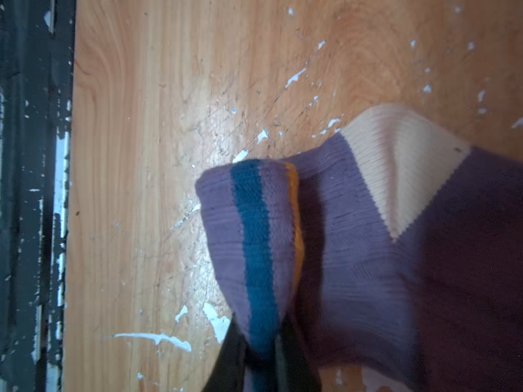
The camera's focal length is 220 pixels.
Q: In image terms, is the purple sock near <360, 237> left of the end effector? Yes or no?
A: no
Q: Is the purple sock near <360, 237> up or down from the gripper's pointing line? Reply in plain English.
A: To aim directly at the purple sock near <360, 237>, the end effector must shift, in its own frame, up.
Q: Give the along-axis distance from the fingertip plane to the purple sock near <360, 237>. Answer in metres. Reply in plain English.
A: Depth-wise, along the approach, the purple sock near <360, 237> lies in front of the fingers by 0.016 m.
